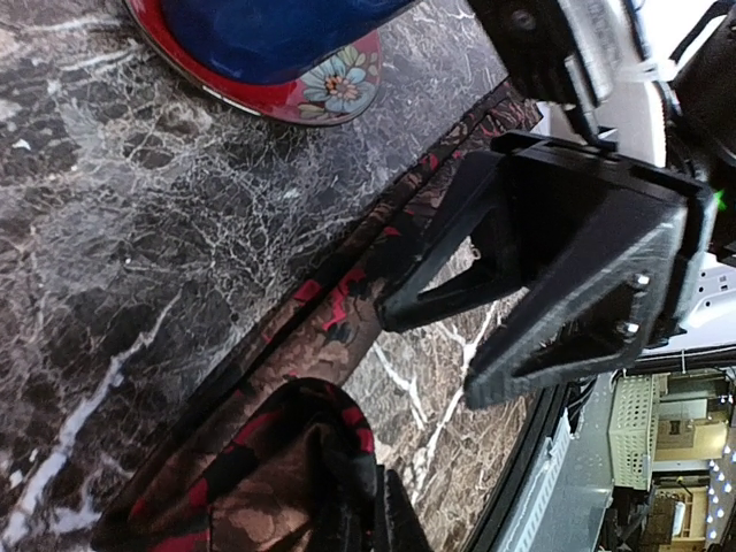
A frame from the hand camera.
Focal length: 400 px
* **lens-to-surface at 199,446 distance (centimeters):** 12.2
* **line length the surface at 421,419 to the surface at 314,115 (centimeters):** 17.0
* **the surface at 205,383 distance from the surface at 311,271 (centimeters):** 6.8
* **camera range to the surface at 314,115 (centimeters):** 16.8
